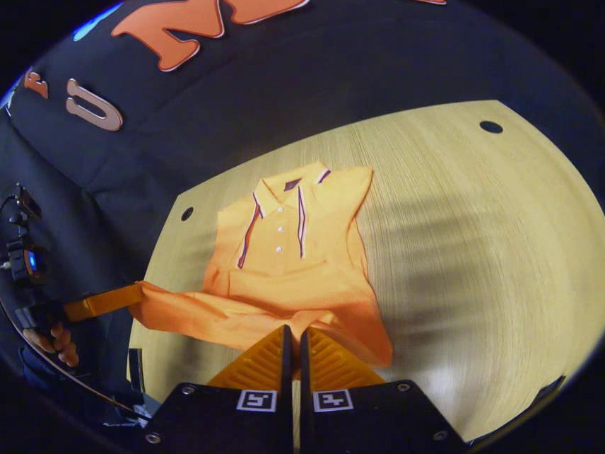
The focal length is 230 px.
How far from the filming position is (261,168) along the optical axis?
56.3cm

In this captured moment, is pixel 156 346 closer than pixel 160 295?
No

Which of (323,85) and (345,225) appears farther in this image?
(323,85)

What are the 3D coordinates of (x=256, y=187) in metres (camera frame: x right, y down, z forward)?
(-0.108, -0.107, 0.520)

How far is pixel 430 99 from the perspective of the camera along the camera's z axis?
39.6 cm

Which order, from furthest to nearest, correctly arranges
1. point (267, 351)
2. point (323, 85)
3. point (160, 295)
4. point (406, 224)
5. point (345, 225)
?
point (323, 85) → point (345, 225) → point (406, 224) → point (160, 295) → point (267, 351)

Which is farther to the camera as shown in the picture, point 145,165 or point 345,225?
point 145,165

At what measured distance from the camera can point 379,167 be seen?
38.3cm

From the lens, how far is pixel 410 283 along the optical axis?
23.7 centimetres

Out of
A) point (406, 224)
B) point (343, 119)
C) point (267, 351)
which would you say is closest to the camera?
point (267, 351)

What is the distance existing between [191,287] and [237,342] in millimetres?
281

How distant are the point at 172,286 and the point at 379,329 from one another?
444mm

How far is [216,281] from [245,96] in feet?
1.46

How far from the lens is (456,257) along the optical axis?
227 millimetres

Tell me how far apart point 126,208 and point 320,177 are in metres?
0.77

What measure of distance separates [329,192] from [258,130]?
0.30 meters

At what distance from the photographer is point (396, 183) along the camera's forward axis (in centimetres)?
34.4

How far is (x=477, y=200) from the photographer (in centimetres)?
25.4

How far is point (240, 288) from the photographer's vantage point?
0.33 m

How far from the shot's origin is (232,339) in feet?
0.59

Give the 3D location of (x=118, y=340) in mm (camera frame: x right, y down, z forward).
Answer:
(-861, 601, 669)

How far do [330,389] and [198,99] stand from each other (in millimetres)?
596

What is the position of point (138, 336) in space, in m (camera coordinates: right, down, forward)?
(-0.393, 0.300, 0.381)
